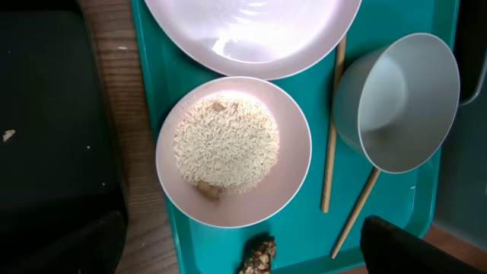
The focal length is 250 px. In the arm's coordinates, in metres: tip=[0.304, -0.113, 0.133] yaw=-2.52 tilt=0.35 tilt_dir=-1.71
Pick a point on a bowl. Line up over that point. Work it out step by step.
Bowl: at (242, 209)
Where the gripper would land: (209, 149)
Gap right in the image ≈ 0.026 m
Gap up in the image ≈ -0.052 m
Image right, in the arm's axes = (cos(yaw), sin(yaw)) = (cos(-2.52), sin(-2.52)) = (-0.813, -0.582)
Image up, in the arm's axes = (-sin(yaw), cos(yaw)) = (0.582, -0.813)
Move = gap right × image right + gap up × image up = 0.026 × (-0.813, -0.582) + (-0.052) × (0.582, -0.813) = (-0.051, 0.027) m
Goal = tip + move = (0.304, -0.113) + (-0.051, 0.027) = (0.253, -0.086) m
Length of the move = √((-0.051)² + 0.027²) = 0.058 m
Lined up already (within 0.02 m)? 0.058 ≥ 0.02, so no
